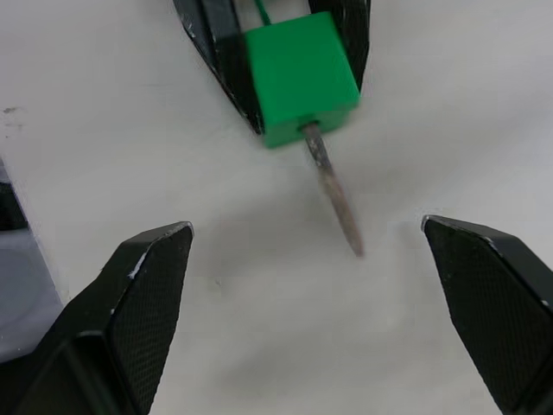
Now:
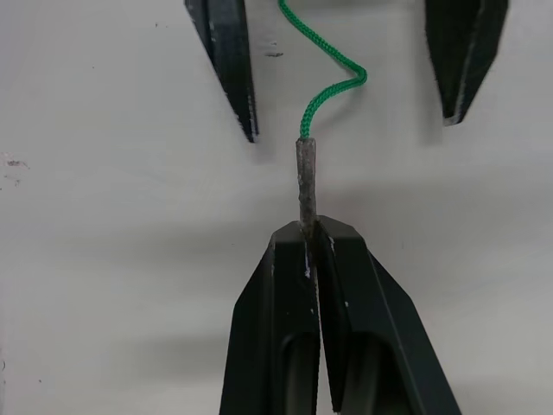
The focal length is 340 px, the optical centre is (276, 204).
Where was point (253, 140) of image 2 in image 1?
moved
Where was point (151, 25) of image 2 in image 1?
out of view
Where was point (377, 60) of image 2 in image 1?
out of view
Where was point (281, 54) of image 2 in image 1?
out of view
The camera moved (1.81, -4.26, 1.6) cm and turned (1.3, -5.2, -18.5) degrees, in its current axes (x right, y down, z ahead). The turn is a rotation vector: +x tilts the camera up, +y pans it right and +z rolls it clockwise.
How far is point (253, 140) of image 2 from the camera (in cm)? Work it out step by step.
In image 1: it moved, so can't triangulate
Depth ≈ 9.9 cm
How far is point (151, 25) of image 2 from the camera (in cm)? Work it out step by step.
In image 1: out of view, so can't triangulate
Depth ≈ 10.8 cm
